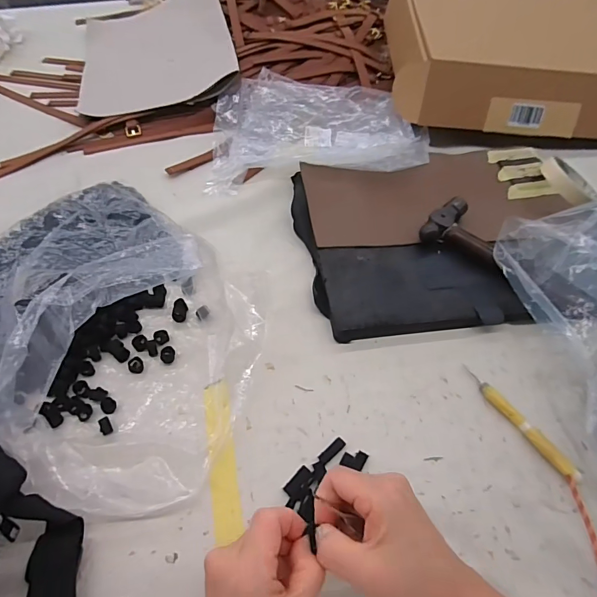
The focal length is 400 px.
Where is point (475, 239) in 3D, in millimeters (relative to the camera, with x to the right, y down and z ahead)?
(205, -67, 493)

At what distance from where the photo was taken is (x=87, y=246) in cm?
40.1

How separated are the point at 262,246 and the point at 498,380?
29.8cm

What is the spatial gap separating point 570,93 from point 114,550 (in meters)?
0.831

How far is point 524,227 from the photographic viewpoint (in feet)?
1.545

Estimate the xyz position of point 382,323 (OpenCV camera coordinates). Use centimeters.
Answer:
(8.7, 2.8, 43.3)

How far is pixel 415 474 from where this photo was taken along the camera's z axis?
0.362 metres

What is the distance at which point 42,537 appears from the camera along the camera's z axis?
0.960ft

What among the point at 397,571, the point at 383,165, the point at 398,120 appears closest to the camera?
the point at 397,571

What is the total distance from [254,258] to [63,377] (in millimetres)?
246

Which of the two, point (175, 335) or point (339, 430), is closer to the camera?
point (339, 430)

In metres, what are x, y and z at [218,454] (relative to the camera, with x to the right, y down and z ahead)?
(-0.074, 0.144, 0.355)

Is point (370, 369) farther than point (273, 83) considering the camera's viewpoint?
No

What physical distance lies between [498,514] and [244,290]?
30.5cm

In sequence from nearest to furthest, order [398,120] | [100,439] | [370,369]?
[100,439] < [370,369] < [398,120]

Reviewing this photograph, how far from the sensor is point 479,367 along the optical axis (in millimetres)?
429

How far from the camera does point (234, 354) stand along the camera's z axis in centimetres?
38.7

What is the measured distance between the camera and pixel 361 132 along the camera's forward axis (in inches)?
25.48

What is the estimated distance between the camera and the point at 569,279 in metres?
0.449

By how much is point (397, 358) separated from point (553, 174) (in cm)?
34.0

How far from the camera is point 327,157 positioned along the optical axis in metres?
0.583

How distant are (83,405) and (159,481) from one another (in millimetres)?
113
